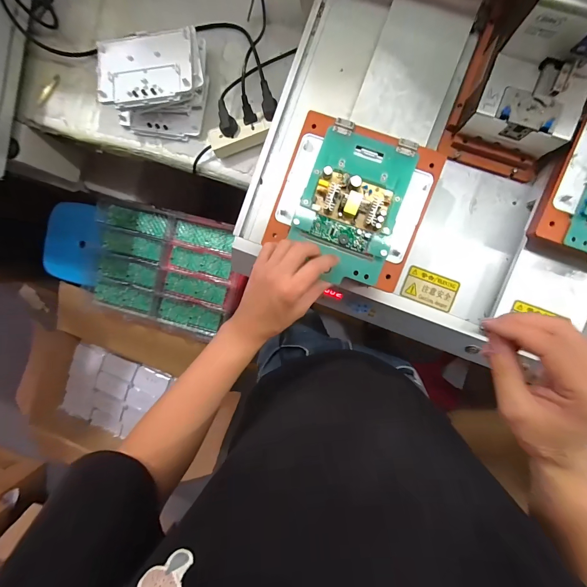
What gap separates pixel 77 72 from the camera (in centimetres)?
66.8

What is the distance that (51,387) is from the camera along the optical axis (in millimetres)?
1213

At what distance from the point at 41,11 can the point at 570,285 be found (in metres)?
1.12

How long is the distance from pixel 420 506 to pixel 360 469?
6.5 cm

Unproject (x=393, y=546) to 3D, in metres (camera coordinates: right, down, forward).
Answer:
(0.096, 0.242, 0.287)

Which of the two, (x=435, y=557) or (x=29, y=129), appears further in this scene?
(x=29, y=129)

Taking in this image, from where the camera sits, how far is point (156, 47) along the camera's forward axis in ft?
1.89

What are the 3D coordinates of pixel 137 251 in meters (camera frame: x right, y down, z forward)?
(-0.503, -0.134, 0.967)

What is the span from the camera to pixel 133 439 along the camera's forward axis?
1.101 feet

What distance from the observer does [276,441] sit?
1.027 feet

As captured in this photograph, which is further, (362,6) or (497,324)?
(362,6)

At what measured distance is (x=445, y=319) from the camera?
0.47 m

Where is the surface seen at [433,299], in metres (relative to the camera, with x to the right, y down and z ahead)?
(0.222, 0.009, 0.473)

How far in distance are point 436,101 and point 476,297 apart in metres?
0.30

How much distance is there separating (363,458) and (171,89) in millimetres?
686

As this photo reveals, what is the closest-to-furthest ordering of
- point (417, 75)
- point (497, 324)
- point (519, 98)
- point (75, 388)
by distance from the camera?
point (497, 324) < point (519, 98) < point (417, 75) < point (75, 388)

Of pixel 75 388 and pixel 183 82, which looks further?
pixel 75 388

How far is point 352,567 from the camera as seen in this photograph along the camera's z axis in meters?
0.28

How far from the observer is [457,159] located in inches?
18.07

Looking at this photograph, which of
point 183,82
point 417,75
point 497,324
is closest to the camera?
point 497,324

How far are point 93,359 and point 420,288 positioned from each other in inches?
51.32

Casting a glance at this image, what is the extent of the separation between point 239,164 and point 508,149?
1.579 feet

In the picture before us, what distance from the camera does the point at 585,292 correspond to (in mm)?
424
